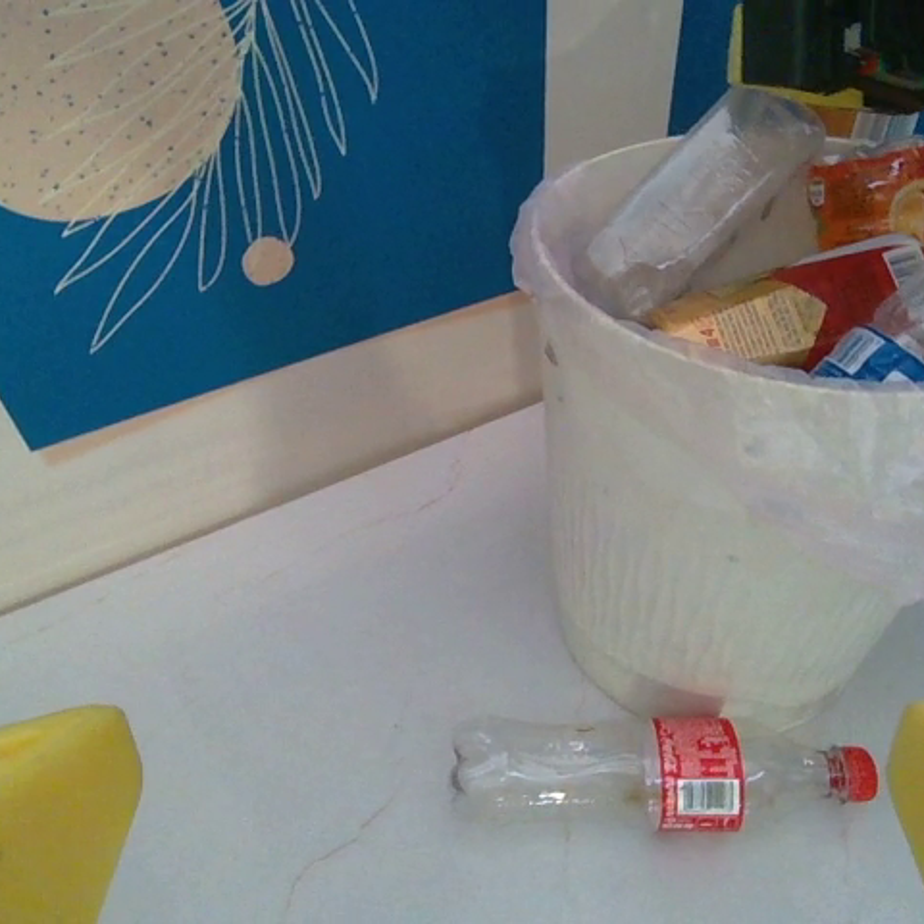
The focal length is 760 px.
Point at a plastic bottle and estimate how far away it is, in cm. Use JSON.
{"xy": [676, 774], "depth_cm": 41.5}
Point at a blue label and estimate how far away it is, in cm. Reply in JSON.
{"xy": [869, 355], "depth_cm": 31.4}
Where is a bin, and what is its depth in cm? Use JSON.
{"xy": [749, 514], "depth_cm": 32.3}
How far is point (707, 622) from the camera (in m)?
0.401
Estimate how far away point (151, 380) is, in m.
0.532
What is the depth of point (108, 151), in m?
0.435
